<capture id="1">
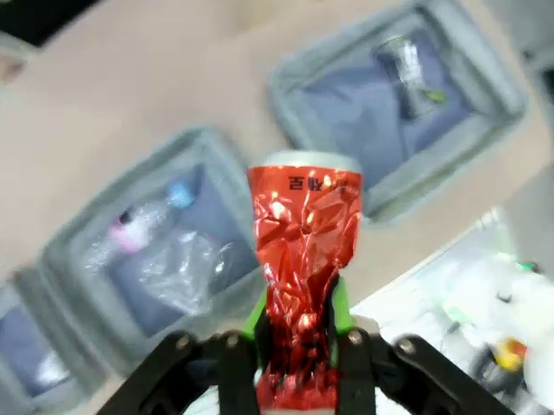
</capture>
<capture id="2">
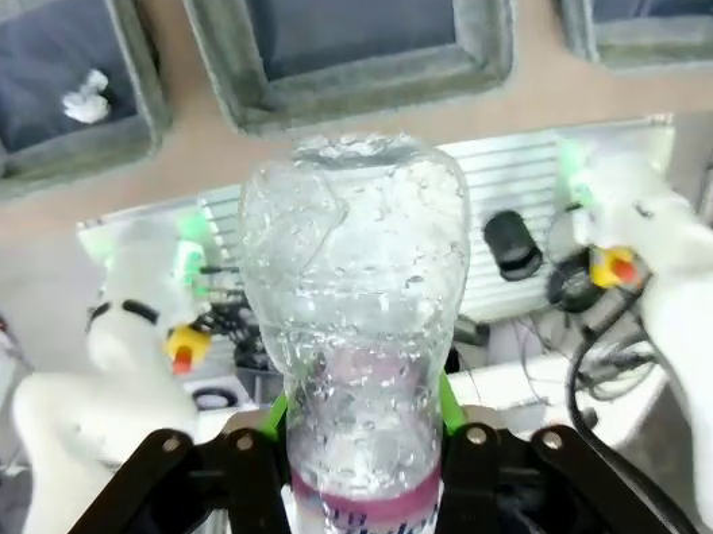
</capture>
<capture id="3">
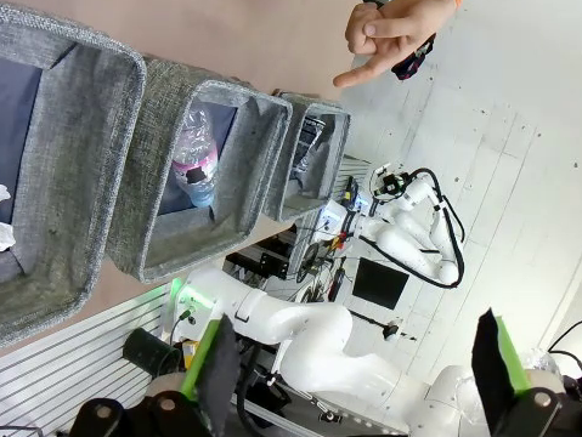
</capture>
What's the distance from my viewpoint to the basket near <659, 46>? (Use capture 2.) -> 462 millimetres
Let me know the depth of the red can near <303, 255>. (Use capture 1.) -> 117 millimetres
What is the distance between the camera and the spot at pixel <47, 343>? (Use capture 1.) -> 344 millimetres
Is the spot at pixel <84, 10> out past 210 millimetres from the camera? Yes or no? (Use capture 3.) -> yes
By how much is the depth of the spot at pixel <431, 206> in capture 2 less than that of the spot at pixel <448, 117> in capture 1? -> 301 millimetres
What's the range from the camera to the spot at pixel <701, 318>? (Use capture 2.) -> 484 millimetres
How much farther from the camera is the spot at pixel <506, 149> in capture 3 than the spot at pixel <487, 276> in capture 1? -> 2862 millimetres
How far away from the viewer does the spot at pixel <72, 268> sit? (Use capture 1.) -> 396 millimetres
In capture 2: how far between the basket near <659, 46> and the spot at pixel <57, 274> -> 2079 millimetres
